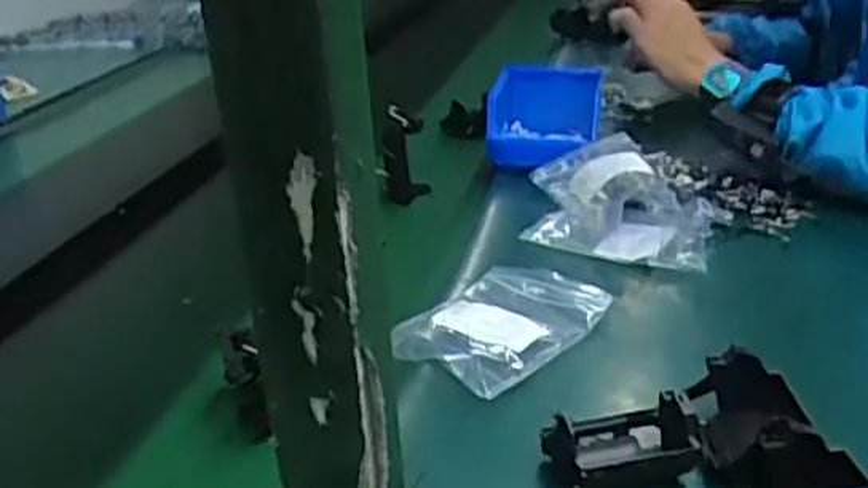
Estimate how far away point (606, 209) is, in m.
0.751
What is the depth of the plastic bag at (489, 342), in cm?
60.0
